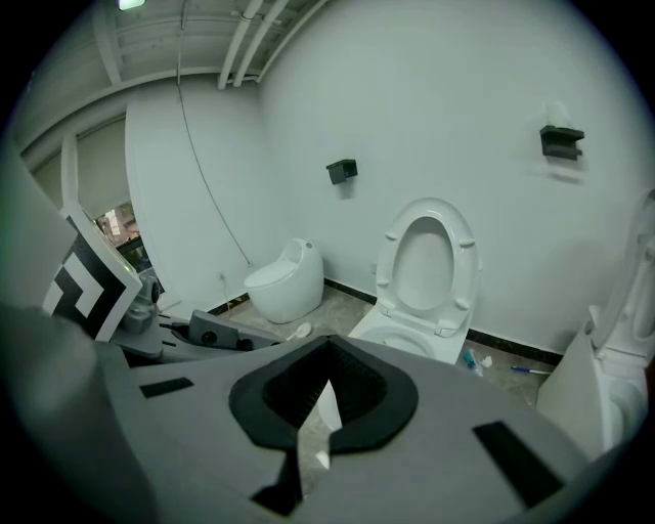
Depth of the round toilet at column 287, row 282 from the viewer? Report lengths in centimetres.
111 centimetres
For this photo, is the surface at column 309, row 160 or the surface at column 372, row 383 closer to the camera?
the surface at column 372, row 383
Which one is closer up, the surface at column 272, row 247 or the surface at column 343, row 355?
the surface at column 343, row 355
